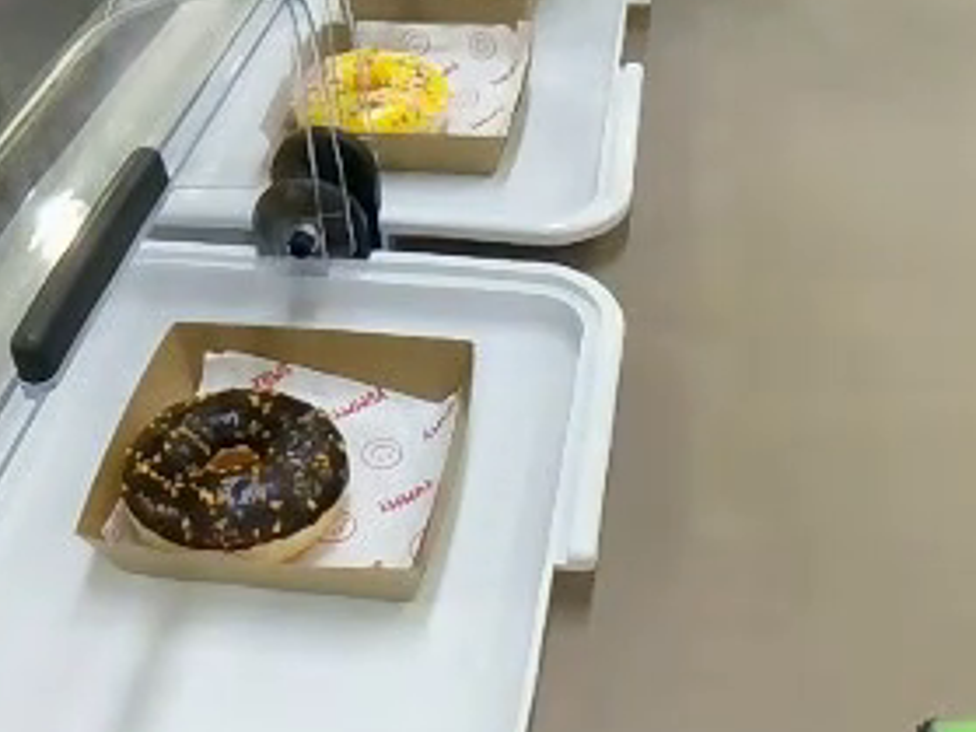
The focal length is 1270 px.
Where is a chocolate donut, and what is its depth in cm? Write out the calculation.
Pixel: (239, 471)
Edge pixels: (129, 456), (343, 487)
Apparent size = √((343 − 129)² + (487 − 456)²) = 216 px
Real size ≈ 9.1 cm
Distance = focal length × real size / apparent size = 1270 × 9.1 / 216 = 53.5 cm
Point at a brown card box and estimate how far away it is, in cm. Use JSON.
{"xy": [411, 366], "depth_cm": 56.1}
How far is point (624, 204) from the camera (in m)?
0.638
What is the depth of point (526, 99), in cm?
74.9
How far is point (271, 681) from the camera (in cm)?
46.5
